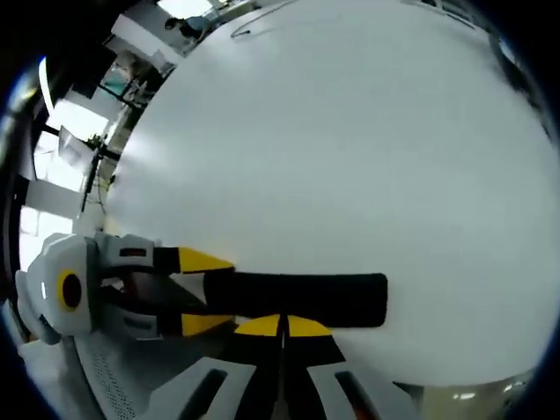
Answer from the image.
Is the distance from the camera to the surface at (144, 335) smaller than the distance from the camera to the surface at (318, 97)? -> yes
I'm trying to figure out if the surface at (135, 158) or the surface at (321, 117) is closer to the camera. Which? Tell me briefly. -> The nearer one is the surface at (321, 117).
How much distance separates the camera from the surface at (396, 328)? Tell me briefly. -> Approximately 3.8 inches.
